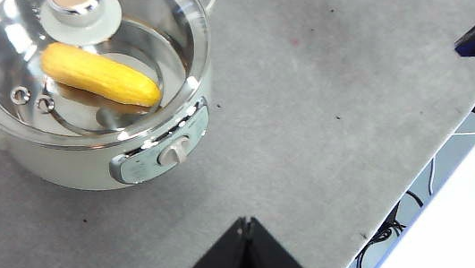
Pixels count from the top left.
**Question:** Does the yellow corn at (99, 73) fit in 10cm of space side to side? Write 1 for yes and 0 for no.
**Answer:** 1

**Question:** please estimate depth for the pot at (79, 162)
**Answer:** The pot at (79, 162) appears at a camera distance of 38.1cm.

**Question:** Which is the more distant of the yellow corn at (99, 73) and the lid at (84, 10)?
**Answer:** Looking at the yellow corn at (99, 73) and the lid at (84, 10), the one further back is the yellow corn.

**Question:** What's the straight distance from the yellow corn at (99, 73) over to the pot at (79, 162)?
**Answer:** Between the yellow corn at (99, 73) and the pot at (79, 162), the distance is 10.7cm.

